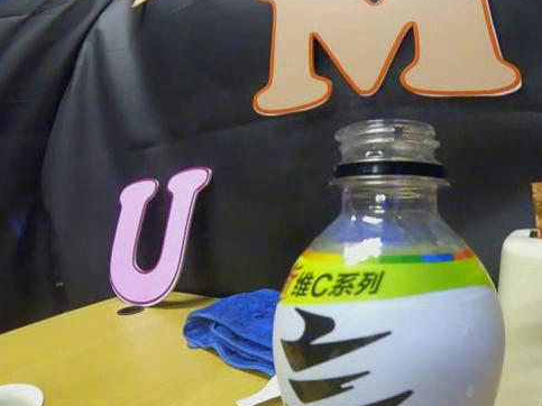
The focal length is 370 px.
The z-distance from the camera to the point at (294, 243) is 601 millimetres.
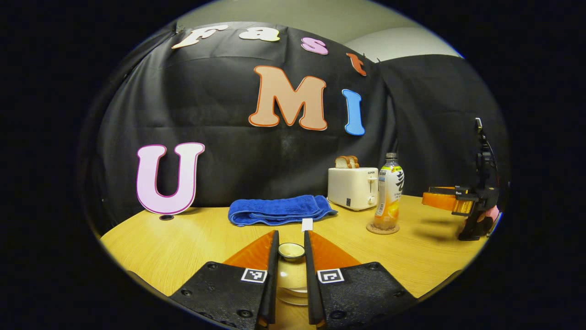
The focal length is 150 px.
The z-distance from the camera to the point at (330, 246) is 108 millimetres.
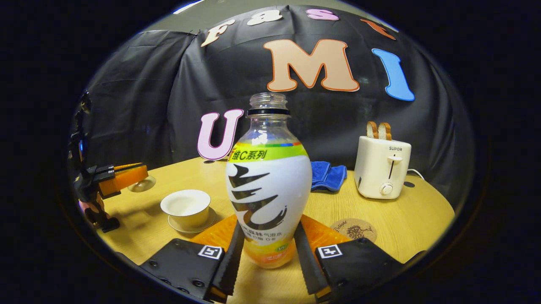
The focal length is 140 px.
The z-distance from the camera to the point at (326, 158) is 562 millimetres.
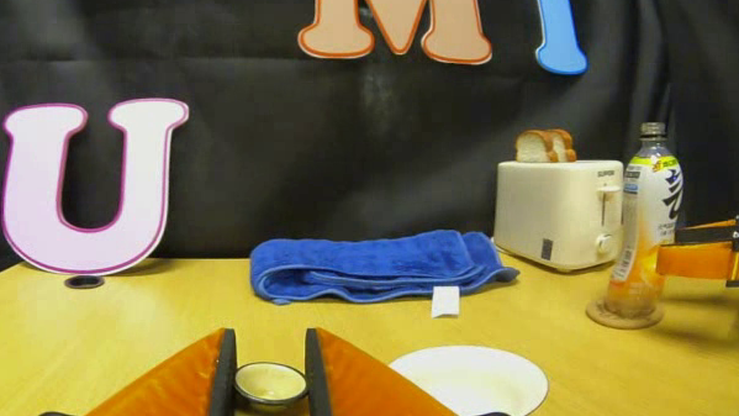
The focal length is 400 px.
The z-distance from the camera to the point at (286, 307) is 434 millimetres.
